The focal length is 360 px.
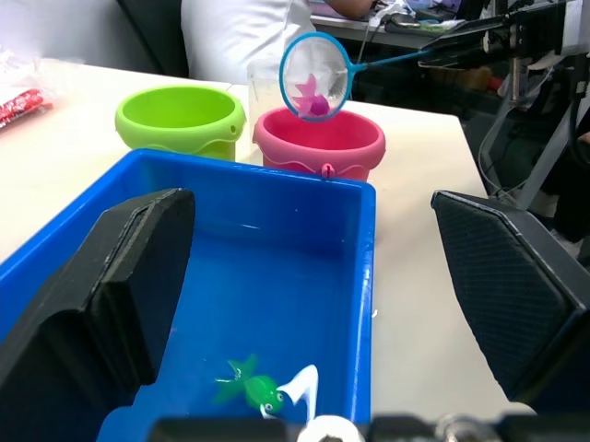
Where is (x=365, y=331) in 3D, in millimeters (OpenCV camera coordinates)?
(37, 55, 172)

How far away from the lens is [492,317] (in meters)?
0.071

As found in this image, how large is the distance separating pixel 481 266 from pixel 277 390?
15.3 centimetres

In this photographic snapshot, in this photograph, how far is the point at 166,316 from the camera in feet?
0.239

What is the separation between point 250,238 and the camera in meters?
0.298

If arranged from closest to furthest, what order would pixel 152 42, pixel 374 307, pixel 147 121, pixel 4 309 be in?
pixel 4 309, pixel 374 307, pixel 147 121, pixel 152 42

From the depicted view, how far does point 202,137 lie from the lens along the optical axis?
295mm

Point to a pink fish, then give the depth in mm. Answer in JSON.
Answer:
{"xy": [312, 95], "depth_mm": 289}

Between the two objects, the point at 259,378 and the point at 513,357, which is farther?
the point at 259,378

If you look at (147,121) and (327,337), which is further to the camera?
(147,121)

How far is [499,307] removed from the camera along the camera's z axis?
0.069 meters

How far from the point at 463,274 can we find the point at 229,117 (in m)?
0.267

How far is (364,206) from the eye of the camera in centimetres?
24.8

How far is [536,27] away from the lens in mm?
251

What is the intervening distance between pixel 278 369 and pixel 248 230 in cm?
12.2

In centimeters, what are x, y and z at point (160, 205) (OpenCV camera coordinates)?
(-2.7, -0.2, 7.3)

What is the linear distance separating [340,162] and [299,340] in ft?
0.437

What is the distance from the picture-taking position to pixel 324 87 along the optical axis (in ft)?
0.940
